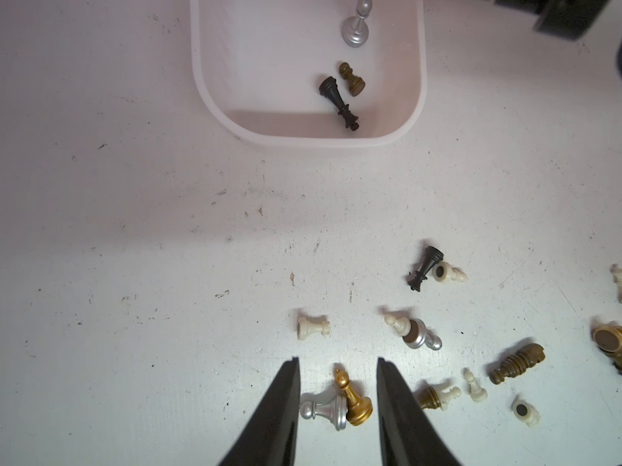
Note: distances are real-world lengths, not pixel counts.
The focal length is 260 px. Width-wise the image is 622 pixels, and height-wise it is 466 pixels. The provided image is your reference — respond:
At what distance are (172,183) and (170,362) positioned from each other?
0.448 feet

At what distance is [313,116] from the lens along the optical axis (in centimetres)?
24.1

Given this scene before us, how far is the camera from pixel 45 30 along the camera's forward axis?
8.92 inches

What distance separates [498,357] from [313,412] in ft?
0.633

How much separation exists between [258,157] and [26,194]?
6.83 inches

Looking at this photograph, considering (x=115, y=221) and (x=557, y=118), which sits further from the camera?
(x=557, y=118)

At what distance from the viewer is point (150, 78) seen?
0.232 m

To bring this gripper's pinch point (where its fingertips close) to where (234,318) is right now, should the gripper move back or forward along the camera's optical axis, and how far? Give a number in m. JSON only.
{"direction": "forward", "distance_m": 0.134}

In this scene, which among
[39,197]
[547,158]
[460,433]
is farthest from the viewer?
[547,158]

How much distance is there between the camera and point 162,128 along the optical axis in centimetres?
23.1

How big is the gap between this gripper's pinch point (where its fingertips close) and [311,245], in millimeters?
148

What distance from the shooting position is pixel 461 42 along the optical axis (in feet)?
0.856

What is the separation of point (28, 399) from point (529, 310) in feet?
1.450

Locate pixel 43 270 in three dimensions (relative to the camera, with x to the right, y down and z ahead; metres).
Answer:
(-0.201, 0.026, 0.219)

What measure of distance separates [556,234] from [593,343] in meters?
0.122

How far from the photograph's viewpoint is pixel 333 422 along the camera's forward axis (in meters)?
0.219

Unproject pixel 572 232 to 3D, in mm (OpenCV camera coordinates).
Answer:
(294, -1, 265)

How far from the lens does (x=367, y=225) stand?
0.244 metres

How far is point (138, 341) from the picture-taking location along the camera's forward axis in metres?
0.222

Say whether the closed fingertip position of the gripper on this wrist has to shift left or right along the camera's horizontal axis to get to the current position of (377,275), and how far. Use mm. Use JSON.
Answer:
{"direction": "right", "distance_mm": 55}

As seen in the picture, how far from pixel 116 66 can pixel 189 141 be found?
0.261ft

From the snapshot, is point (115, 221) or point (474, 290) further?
point (474, 290)

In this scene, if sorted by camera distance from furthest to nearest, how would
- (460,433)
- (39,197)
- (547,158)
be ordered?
(547,158)
(460,433)
(39,197)

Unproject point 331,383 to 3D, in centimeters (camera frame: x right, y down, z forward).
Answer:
(2.0, 12.6, 23.4)

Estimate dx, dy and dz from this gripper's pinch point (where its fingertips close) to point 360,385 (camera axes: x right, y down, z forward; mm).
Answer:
(36, 82, 141)

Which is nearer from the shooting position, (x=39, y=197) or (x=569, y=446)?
(x=39, y=197)

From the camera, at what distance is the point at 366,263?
24.2 cm
